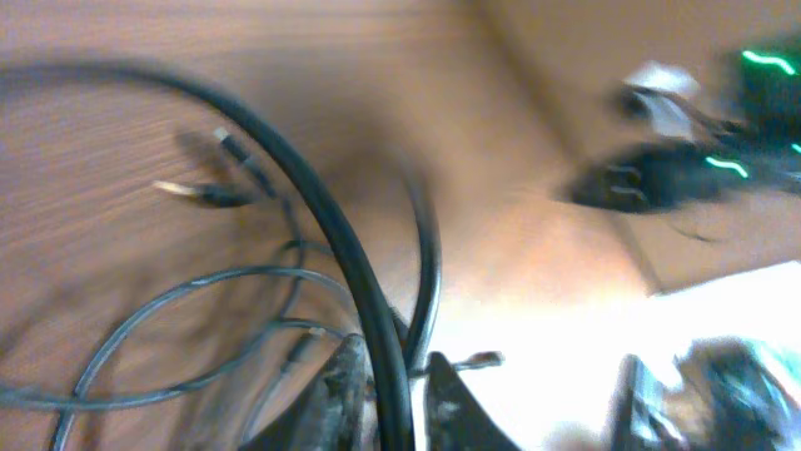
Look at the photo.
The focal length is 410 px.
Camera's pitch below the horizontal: 41°
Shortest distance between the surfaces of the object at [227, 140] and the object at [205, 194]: 1.3 cm
